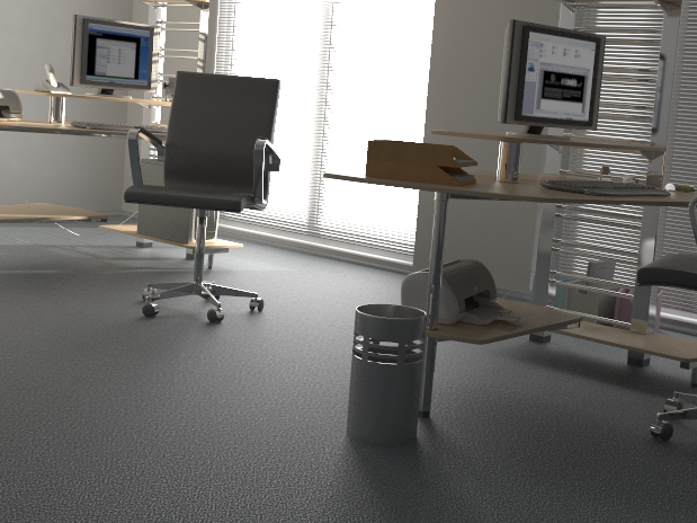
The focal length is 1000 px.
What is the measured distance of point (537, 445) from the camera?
2951 mm

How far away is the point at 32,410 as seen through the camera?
117 inches

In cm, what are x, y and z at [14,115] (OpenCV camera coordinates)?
(-169, -74, 517)

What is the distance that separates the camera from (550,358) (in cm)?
403

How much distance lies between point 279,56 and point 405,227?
1.62 m

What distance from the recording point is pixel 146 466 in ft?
8.55

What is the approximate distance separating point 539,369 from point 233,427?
141 centimetres

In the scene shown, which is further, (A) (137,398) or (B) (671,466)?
(A) (137,398)

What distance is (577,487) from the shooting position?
2636mm

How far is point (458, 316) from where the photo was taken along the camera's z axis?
10.4 feet

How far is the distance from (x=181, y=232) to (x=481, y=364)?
2233 millimetres

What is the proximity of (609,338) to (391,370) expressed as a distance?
135cm

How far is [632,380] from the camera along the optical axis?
378cm

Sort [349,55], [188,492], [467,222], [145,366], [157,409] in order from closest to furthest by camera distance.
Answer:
[188,492], [157,409], [145,366], [467,222], [349,55]

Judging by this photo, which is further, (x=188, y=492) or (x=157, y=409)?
(x=157, y=409)

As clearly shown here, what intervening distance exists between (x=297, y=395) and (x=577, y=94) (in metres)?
1.57

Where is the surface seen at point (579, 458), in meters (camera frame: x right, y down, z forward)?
(0.66, 0.57, 2.87)

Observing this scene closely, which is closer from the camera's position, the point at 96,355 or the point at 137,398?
the point at 137,398

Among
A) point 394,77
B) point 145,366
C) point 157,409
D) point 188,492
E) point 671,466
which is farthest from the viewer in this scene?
point 394,77

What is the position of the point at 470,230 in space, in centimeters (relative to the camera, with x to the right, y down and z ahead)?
(68, -17, 555)

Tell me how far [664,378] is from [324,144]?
3.22 metres

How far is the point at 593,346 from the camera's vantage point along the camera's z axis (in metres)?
4.31

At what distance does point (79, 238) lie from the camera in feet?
20.7
